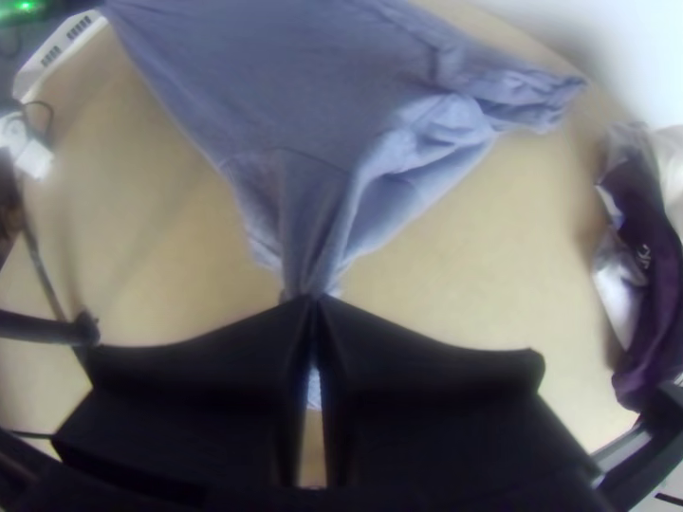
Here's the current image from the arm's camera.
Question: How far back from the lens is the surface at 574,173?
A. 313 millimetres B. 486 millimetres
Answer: A

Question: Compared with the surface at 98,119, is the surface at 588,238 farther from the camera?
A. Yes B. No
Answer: B

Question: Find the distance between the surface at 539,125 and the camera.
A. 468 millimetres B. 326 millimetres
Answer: B

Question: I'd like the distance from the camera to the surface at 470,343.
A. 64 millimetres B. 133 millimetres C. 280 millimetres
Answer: C

